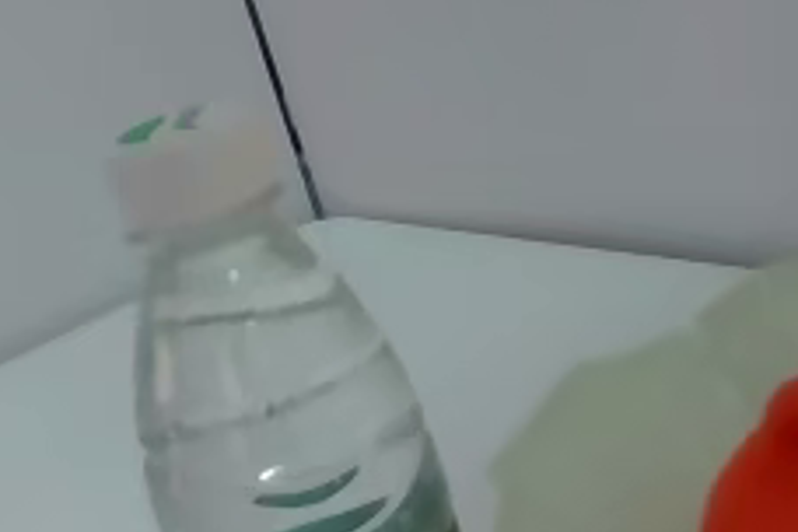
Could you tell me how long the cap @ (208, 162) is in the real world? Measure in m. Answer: That's around 0.034 metres.
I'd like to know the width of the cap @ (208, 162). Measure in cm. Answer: Around 2.3 centimetres across.
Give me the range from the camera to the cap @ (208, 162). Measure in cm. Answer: Roughly 41.5 centimetres.
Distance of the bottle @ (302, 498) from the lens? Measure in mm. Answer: 422 millimetres, roughly.
